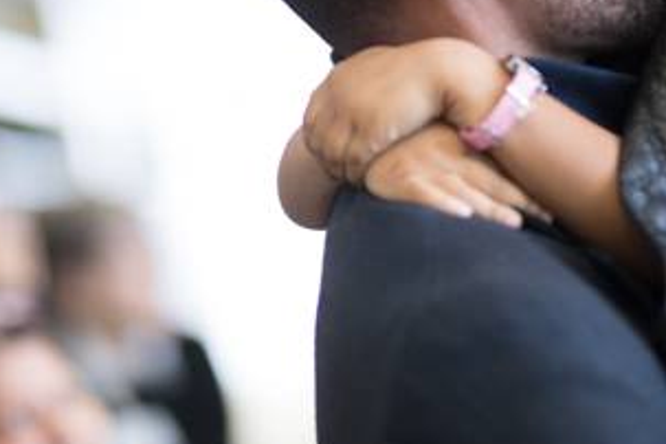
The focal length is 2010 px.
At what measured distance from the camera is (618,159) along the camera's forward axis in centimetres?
119

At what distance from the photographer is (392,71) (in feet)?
4.18

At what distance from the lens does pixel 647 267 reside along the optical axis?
3.95 ft

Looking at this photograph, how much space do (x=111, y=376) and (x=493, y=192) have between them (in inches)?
131

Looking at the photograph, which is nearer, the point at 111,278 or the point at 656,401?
the point at 656,401

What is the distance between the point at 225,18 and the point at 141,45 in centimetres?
60

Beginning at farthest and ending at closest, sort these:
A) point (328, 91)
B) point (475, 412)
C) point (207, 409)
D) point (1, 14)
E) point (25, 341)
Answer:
1. point (1, 14)
2. point (207, 409)
3. point (25, 341)
4. point (328, 91)
5. point (475, 412)

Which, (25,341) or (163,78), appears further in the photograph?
(163,78)

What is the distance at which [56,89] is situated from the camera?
1282 centimetres

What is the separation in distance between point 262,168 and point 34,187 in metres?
3.63

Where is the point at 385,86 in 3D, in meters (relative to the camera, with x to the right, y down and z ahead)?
(0.03, -0.09, 1.26)

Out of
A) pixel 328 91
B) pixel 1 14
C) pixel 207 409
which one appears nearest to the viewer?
pixel 328 91

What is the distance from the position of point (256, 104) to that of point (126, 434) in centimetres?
982

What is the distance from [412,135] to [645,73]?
153 mm

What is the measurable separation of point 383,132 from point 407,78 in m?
0.04

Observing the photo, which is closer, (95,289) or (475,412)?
(475,412)

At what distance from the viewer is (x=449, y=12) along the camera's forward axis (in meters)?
1.30

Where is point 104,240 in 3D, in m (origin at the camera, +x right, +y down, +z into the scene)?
(-0.55, 0.04, 4.82)

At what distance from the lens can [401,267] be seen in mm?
1181

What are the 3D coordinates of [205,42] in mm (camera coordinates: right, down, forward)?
(-861, -1209, 13525)

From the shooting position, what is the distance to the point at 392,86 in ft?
4.14

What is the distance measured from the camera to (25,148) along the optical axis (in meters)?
11.6

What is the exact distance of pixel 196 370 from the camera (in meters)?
4.50
